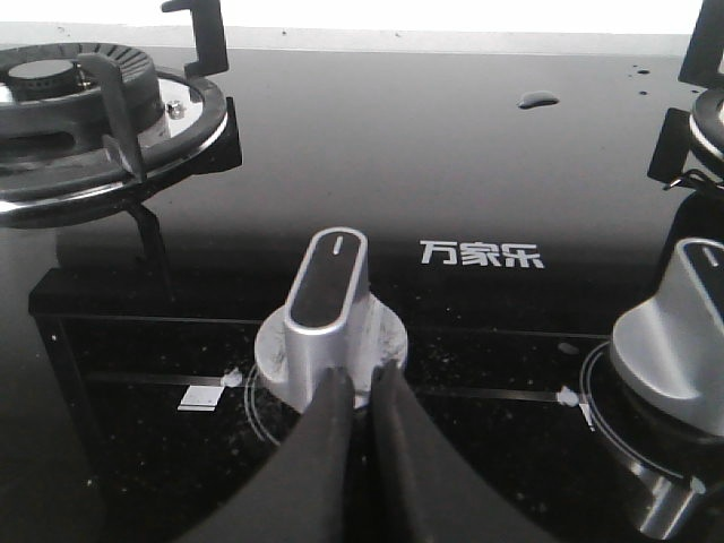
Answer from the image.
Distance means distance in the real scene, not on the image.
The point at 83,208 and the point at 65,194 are 1 centimetre apart.
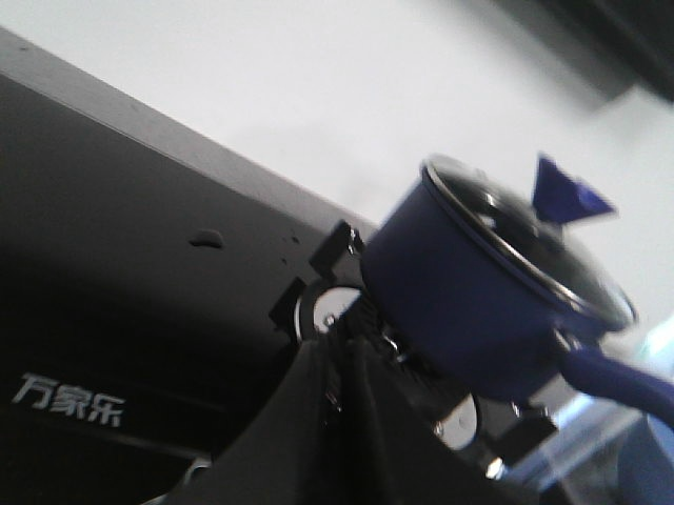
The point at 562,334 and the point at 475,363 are 5 centimetres apart.
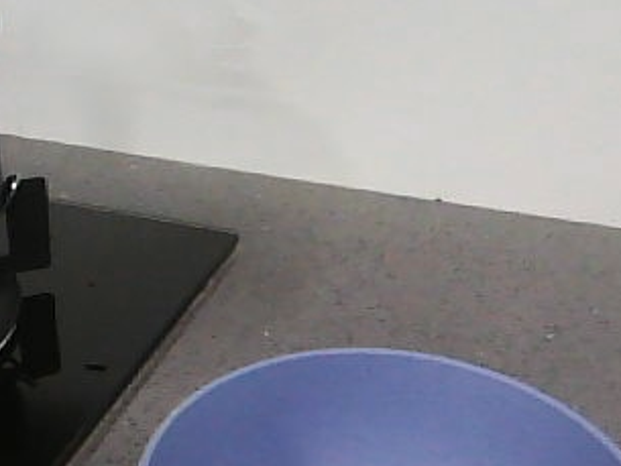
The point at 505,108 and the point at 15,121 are 34 centimetres apart.
